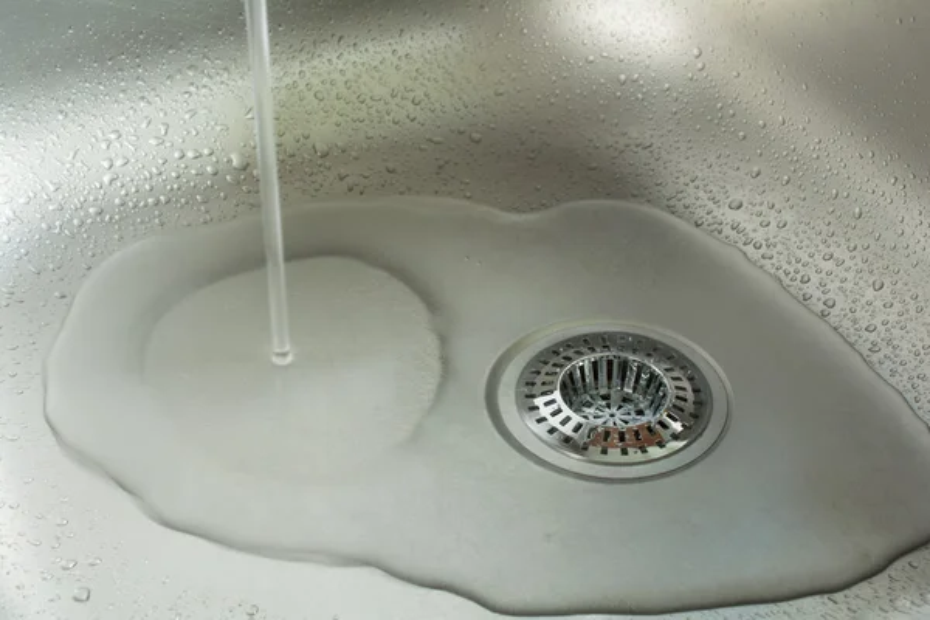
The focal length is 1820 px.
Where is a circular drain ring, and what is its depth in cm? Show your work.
Location: (608, 422)
Edge pixels: (487, 388), (729, 409)
Size in pixels = √((729 - 487)² + (409 - 388)²) = 243 px
Actual size ≈ 8.7 cm
Depth = focal length × actual size / size in pixels = 1820 × 8.7 / 243 = 65.2 cm
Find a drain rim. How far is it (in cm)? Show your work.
Location: (572, 461)
Edge pixels: (485, 392), (727, 417)
Size in pixels = √((727 - 485)² + (417 - 392)²) = 243 px
Actual size ≈ 8.6 cm
Depth = focal length × actual size / size in pixels = 1820 × 8.6 / 243 = 64.4 cm
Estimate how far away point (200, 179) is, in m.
0.71
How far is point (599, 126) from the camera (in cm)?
75.5
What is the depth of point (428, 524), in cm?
59.5
